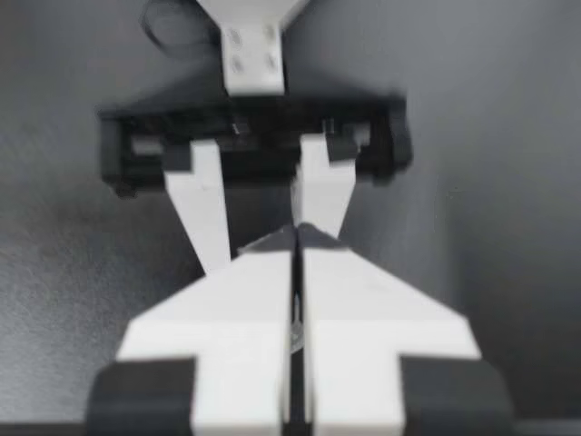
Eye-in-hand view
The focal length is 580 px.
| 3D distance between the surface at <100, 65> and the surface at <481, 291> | 30.0 centimeters. |
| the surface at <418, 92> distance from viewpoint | 40.6 centimeters. |
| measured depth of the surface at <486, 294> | 33.2 centimeters. |
